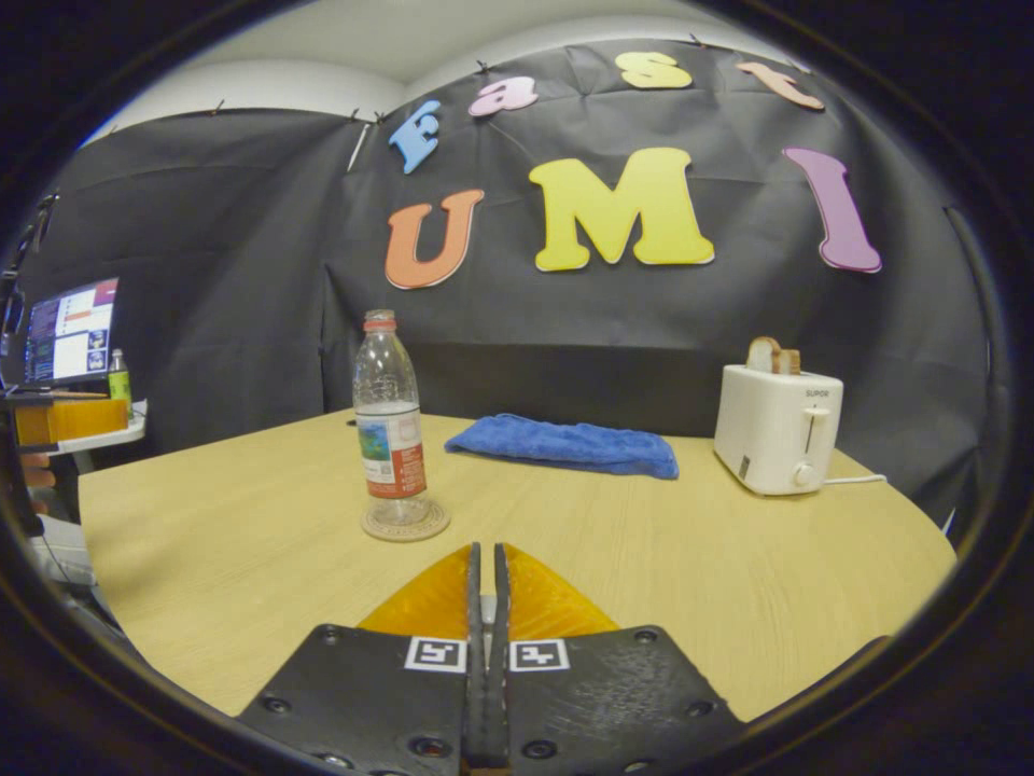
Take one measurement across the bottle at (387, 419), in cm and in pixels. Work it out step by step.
True size: about 5.9 cm
Edge pixels: (358, 425), (420, 413)
Size in the image = sqrt((420 - 358)^2 + (425 - 413)^2) = 63 px
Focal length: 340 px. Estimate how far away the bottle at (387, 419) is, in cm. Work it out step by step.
Depth = focal length * true size / size in the image = 340 * 5.9 / 63 = 31.8 cm
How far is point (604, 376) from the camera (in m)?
0.616
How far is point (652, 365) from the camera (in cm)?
56.5
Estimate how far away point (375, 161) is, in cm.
89.8
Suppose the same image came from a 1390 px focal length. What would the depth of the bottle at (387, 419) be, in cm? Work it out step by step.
Depth = focal length * true size / size in the image = 1390 * 5.9 / 63 = 130.2 cm
